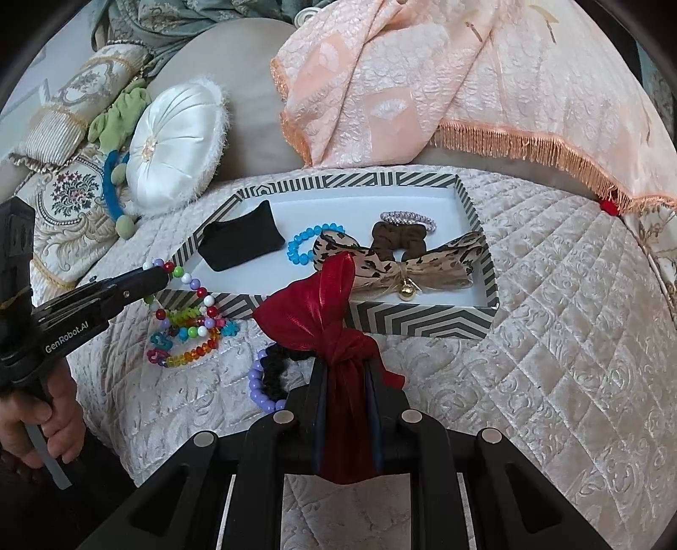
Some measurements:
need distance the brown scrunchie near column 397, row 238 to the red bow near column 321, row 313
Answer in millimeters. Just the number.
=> 137
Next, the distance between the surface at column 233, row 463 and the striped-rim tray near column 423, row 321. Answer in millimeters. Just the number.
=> 138
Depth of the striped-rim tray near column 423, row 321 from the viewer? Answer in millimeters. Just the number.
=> 164
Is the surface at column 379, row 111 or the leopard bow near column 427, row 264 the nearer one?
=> leopard bow near column 427, row 264
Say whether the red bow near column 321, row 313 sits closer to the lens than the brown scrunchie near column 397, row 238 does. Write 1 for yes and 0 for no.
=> 1
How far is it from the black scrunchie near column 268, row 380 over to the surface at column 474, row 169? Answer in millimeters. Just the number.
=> 459
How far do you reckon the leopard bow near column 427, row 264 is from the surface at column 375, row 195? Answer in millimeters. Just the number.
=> 174
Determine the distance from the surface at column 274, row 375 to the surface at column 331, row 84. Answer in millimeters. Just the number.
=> 482
